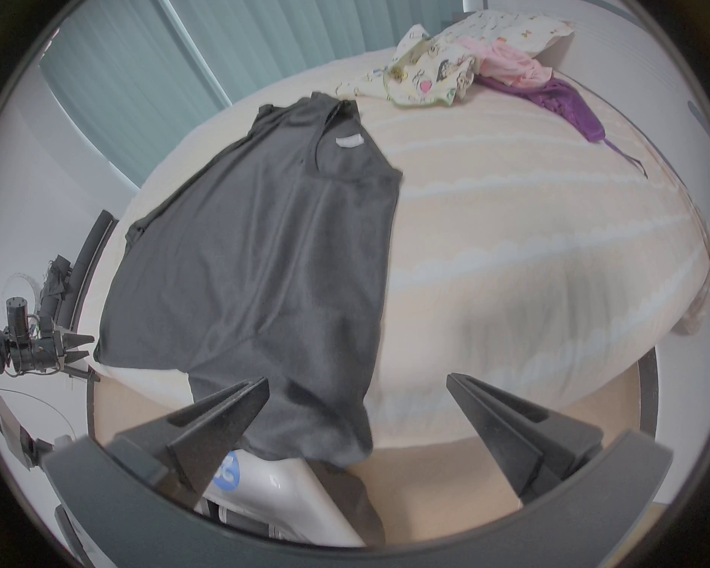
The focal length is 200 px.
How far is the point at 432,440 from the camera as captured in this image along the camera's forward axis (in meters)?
0.089

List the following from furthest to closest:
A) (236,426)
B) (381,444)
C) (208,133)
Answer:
(208,133) → (381,444) → (236,426)

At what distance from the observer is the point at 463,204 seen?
0.139 m

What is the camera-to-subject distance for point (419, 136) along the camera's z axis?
0.617 feet

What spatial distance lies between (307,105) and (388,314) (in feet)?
1.307

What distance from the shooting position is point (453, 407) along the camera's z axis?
0.303ft

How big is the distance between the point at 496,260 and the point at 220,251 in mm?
254

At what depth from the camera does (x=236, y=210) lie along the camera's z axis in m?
0.208

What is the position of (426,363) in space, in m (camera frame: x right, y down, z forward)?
(0.041, 0.046, 0.105)

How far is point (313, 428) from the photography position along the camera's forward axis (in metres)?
0.098

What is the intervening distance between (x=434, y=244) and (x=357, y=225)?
2.41 inches

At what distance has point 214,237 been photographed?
19.9 cm

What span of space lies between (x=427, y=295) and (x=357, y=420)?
0.280ft

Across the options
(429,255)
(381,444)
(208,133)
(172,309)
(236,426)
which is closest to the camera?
(236,426)

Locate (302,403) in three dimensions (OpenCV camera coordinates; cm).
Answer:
(-3.1, 7.1, 10.2)

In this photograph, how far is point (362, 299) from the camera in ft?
0.421

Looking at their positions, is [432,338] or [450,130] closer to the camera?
[432,338]

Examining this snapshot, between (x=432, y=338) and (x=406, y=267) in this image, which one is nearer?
(x=432, y=338)

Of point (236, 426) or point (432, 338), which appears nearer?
point (236, 426)

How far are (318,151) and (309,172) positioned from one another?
47mm

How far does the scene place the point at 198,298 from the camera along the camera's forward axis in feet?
0.549

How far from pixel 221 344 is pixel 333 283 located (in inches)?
4.27

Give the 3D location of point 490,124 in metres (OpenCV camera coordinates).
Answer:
(0.178, -0.206, 0.178)
